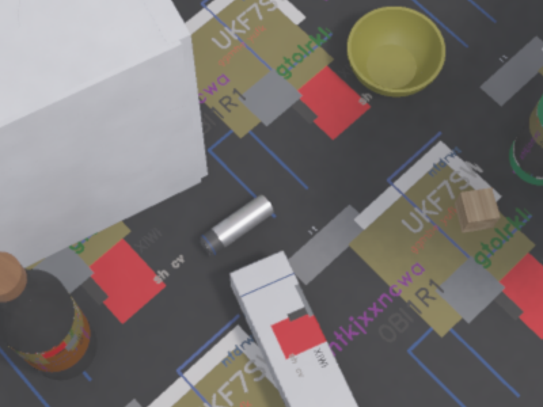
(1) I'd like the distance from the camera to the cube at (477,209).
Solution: ~87.0 cm
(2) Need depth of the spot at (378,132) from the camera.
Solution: ~92.6 cm
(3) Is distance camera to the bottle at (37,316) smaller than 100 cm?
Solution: yes
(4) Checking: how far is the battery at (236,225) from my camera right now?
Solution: ~87.0 cm
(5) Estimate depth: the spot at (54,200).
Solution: ~78.1 cm
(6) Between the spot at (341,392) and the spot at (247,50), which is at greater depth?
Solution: the spot at (247,50)
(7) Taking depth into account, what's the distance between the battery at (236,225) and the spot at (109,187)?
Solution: ~12.4 cm
